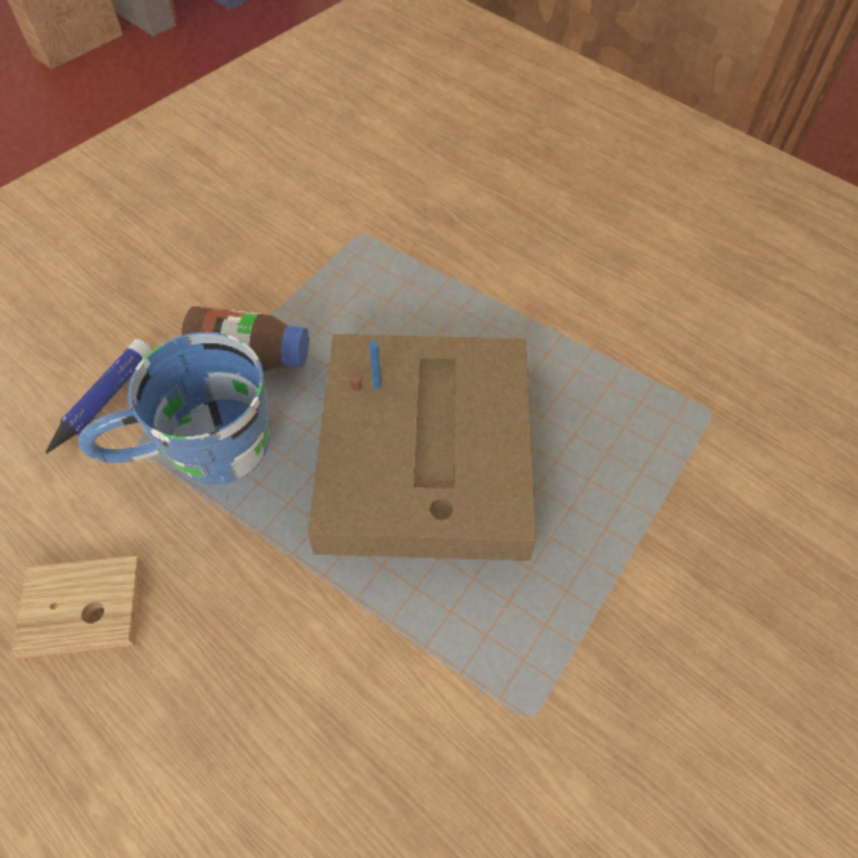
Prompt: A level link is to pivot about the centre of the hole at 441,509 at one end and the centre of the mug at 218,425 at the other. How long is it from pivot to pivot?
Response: roughly 6.9 inches

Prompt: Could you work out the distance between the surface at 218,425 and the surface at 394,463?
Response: roughly 5.6 inches

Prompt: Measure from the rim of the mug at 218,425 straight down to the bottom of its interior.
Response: roughly 2.6 inches

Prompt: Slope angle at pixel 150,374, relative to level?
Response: roughly 86 degrees

